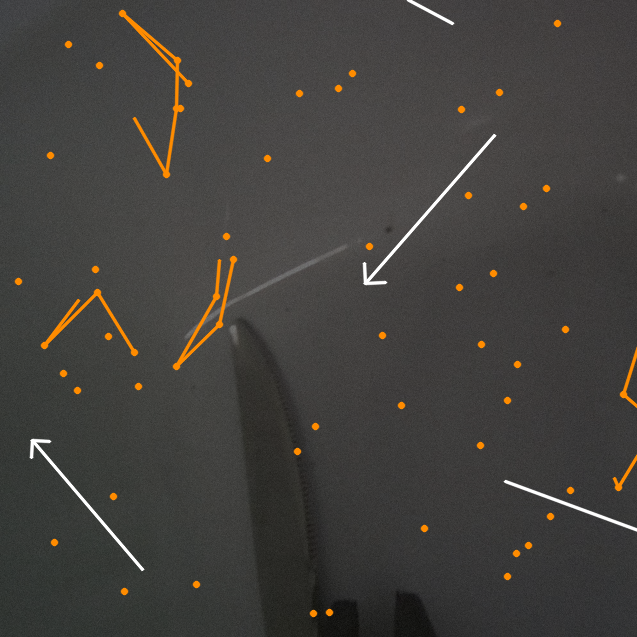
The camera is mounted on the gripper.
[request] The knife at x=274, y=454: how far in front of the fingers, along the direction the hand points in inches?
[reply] Roughly 0.9 inches
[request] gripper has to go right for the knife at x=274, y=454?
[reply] No
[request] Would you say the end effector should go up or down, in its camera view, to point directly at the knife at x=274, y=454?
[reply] Up
